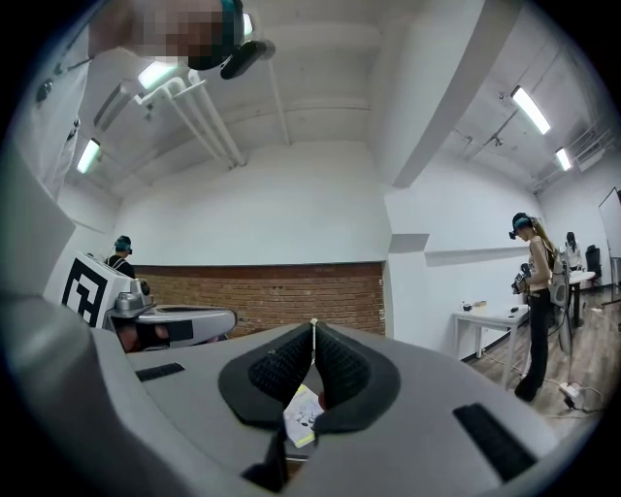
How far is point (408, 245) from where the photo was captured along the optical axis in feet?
4.686

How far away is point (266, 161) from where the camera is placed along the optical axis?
199.3 centimetres

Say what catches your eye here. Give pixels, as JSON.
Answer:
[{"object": "book", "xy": [303, 415]}]

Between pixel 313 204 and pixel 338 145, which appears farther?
pixel 338 145

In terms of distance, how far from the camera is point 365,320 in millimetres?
1533

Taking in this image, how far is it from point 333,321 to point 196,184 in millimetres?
2951

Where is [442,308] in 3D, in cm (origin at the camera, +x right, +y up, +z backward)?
(169.7, -76.4, -143.9)

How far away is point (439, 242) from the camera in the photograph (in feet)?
4.800

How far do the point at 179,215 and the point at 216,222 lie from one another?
871 mm

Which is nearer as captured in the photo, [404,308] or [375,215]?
[404,308]

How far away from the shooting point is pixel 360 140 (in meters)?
2.004

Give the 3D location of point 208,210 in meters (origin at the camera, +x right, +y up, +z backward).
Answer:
(-1.508, 0.569, -1.852)

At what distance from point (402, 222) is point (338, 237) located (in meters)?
0.707

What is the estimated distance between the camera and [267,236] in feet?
5.541

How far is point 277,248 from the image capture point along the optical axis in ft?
5.403

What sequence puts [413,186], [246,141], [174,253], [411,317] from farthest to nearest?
[246,141] > [174,253] > [413,186] > [411,317]

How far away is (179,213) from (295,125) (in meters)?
2.296

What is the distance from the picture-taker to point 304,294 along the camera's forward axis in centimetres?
165.3
